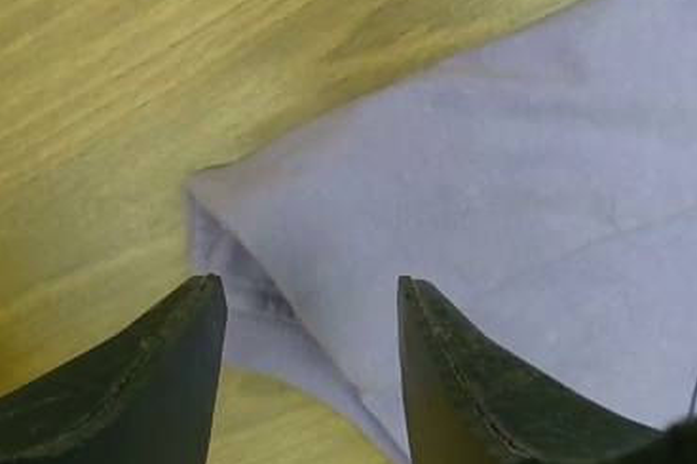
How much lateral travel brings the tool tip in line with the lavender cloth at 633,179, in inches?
3.6 in to the right, roughly.
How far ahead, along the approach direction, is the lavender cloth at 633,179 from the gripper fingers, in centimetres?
Around 5.9 cm forward.
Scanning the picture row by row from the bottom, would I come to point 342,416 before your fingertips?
Yes.
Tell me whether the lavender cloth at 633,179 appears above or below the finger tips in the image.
The lavender cloth at 633,179 appears above the finger tips in the image.
